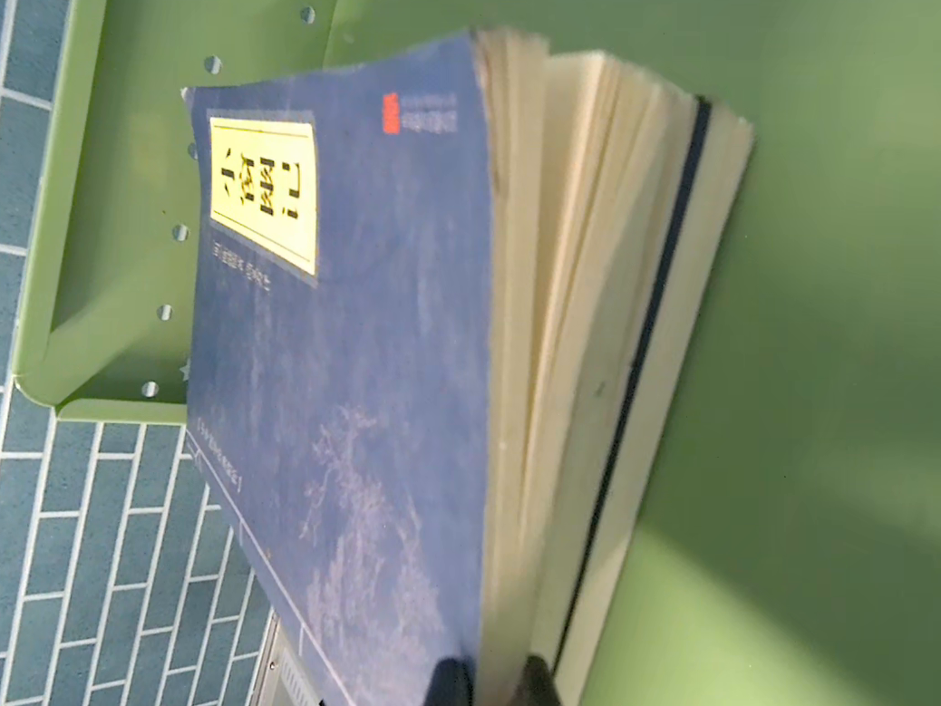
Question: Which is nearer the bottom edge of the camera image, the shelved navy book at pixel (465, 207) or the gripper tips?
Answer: The gripper tips are closer to the bottom edge than the shelved navy book at pixel (465, 207).

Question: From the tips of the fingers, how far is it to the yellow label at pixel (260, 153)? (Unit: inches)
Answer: The fingertips are 5.3 inches from the yellow label at pixel (260, 153).

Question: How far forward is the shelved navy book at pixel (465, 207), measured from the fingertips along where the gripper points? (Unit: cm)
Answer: 2.7 centimetres more.

